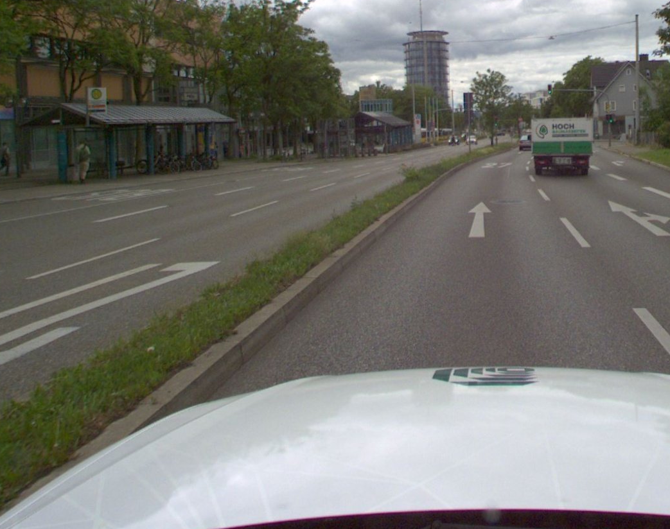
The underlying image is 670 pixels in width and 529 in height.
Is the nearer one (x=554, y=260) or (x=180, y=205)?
(x=554, y=260)

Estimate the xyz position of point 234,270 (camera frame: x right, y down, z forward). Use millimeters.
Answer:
(-957, 25, 6958)

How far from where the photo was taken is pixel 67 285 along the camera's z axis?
824 cm

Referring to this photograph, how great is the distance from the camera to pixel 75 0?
3111 cm

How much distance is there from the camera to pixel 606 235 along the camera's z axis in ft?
28.6

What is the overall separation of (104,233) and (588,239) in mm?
9088

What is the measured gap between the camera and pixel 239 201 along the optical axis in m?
17.7

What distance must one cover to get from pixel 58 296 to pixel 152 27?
1249 inches

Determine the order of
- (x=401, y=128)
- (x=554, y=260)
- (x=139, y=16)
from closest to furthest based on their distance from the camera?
1. (x=554, y=260)
2. (x=139, y=16)
3. (x=401, y=128)

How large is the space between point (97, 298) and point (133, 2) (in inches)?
1089

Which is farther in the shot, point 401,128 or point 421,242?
point 401,128

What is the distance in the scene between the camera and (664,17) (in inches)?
796

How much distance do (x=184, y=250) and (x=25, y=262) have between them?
2178 millimetres

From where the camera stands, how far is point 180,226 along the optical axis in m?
13.3

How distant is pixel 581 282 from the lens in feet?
20.3

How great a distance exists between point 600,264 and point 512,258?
42.6 inches

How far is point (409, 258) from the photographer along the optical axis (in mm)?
7900

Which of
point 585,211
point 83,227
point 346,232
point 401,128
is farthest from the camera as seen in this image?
point 401,128

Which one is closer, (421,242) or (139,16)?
(421,242)

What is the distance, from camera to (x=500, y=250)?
26.4 feet

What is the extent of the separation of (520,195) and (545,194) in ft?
2.09

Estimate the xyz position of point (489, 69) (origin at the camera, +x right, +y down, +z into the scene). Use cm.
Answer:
(1404, -1733, 5400)

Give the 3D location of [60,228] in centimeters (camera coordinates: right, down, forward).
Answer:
(-545, -87, 1461)
